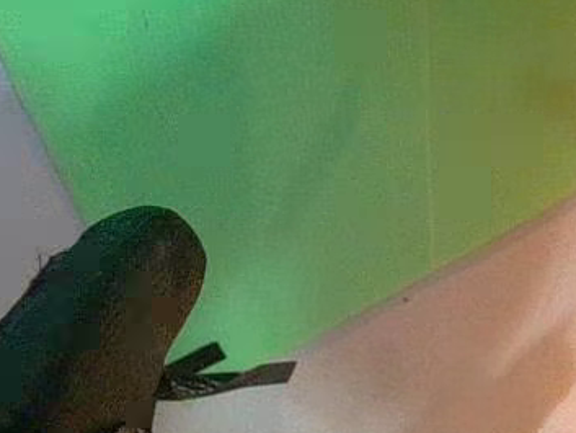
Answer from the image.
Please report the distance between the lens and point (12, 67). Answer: 0.237m
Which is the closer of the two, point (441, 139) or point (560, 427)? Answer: point (441, 139)
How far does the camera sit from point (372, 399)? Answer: 0.500m
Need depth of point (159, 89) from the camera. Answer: 0.266m
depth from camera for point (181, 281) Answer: 0.098m
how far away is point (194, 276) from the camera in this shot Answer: 0.104m
